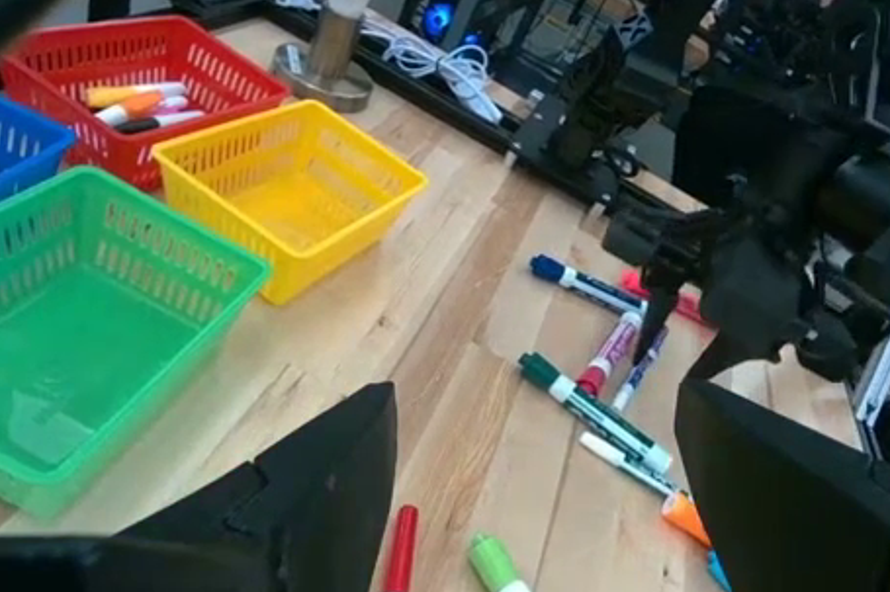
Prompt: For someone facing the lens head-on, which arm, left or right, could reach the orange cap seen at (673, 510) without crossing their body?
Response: left

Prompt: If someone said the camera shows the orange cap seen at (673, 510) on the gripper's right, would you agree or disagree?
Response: agree

